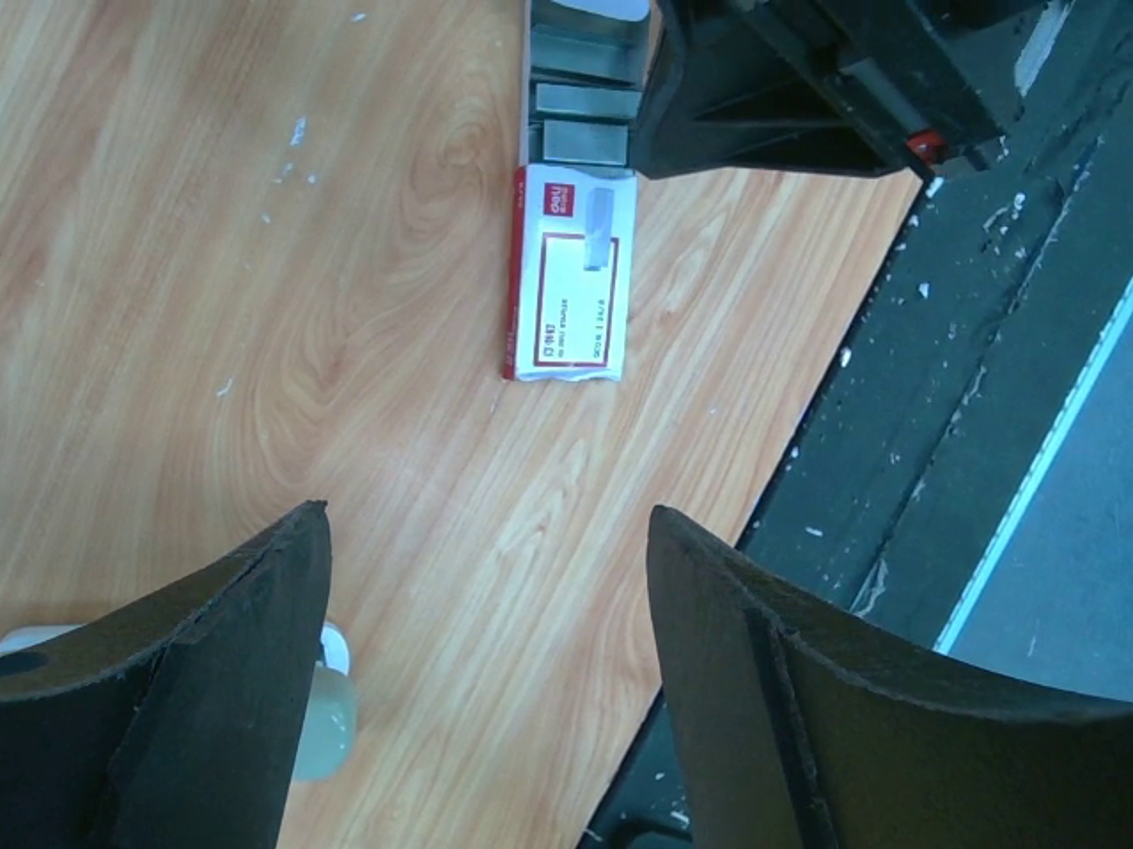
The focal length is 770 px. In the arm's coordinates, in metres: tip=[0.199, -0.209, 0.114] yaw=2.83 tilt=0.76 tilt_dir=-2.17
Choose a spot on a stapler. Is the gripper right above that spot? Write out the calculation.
Stapler: pixel (328, 724)
Where the gripper would land: (400, 429)
Offset right in the picture ~ -0.028 m
Offset up in the picture ~ -0.074 m
Picture right, in the arm's axes = (cos(yaw), sin(yaw)) = (cos(2.83), sin(2.83)) = (-0.952, 0.307)
Picture up, in the arm's axes = (-sin(yaw), cos(yaw)) = (-0.307, -0.952)
Move = offset right * picture right + offset up * picture up = -0.028 * (-0.952, 0.307) + (-0.074) * (-0.307, -0.952) = (0.049, 0.062) m
Goal = tip + move = (0.199, -0.209) + (0.049, 0.062) = (0.248, -0.147) m
Length of the move = sqrt(0.049**2 + 0.062**2) = 0.079 m
Lined up (within 0.02 m)? 0.079 >= 0.02, so no
